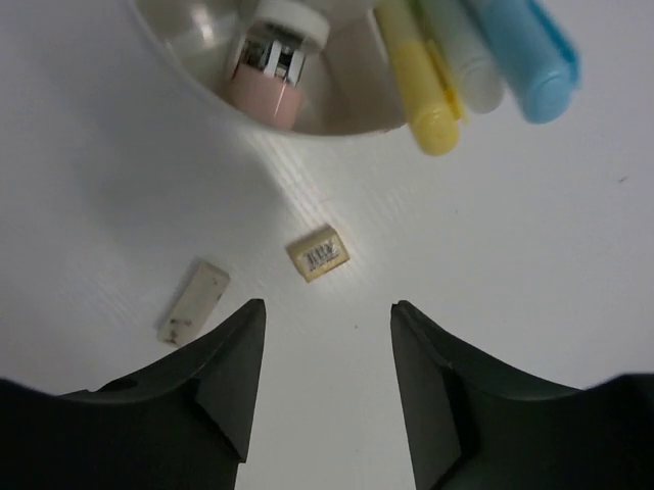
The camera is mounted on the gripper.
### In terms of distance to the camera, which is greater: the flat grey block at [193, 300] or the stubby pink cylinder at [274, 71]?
The flat grey block is further away.

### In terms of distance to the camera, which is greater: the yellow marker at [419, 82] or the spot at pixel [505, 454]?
The yellow marker at [419, 82] is further away.

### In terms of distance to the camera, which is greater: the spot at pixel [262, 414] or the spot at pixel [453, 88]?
The spot at pixel [262, 414] is further away.

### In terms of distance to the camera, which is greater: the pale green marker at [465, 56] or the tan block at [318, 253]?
The tan block is further away.

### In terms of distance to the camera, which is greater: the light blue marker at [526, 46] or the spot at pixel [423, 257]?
The spot at pixel [423, 257] is further away.

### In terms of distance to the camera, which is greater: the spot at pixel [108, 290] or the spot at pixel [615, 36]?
The spot at pixel [615, 36] is further away.

